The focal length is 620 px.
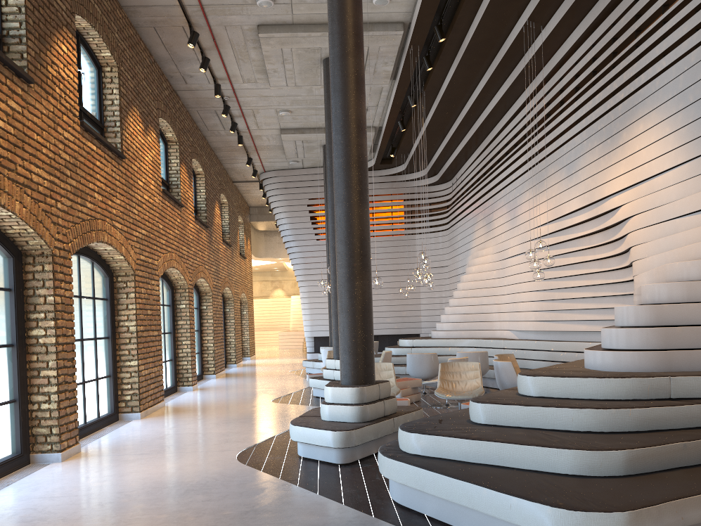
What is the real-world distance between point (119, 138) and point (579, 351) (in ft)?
25.8

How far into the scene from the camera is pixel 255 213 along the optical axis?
2565 centimetres

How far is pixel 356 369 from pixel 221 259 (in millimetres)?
11925

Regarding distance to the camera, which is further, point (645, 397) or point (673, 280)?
point (673, 280)

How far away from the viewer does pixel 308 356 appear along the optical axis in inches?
777

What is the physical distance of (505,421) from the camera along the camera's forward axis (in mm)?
4536

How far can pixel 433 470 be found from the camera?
404 cm

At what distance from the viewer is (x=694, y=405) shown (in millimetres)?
4258

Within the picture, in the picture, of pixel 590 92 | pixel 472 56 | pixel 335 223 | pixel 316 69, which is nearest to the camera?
pixel 335 223

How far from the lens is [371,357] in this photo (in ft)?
21.3

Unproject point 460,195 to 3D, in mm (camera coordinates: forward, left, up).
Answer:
(17289, -3001, 1816)

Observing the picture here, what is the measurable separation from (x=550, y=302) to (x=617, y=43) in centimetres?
430

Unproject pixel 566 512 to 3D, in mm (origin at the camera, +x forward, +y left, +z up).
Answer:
(3142, -1132, -1302)

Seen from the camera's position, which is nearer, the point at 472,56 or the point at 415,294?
the point at 472,56

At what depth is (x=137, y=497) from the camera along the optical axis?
16.0 feet

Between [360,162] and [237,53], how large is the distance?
5763mm

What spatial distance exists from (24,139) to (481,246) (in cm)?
1045

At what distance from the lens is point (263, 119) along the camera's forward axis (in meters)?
14.9

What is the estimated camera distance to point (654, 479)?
143 inches

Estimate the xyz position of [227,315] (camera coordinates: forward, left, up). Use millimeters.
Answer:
(19805, 3953, -1683)

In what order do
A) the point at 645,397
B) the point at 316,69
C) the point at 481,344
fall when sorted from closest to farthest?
the point at 645,397
the point at 316,69
the point at 481,344

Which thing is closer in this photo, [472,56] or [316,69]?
[472,56]

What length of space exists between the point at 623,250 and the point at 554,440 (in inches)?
191
